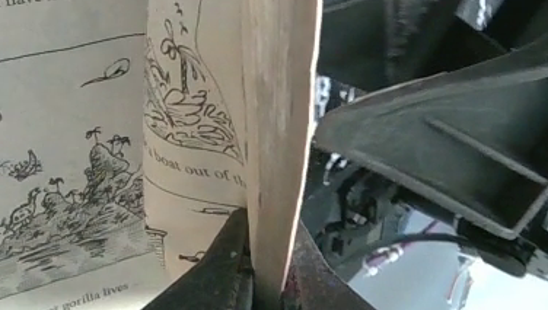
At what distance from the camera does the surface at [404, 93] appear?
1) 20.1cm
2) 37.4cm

1

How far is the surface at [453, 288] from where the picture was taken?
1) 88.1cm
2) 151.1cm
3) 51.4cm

1

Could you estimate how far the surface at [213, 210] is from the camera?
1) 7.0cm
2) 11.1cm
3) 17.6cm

3

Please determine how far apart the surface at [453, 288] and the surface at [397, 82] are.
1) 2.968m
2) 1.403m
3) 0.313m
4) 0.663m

4

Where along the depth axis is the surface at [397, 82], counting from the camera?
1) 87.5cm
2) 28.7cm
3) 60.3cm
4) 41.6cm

2

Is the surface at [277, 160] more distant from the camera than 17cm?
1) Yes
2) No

2

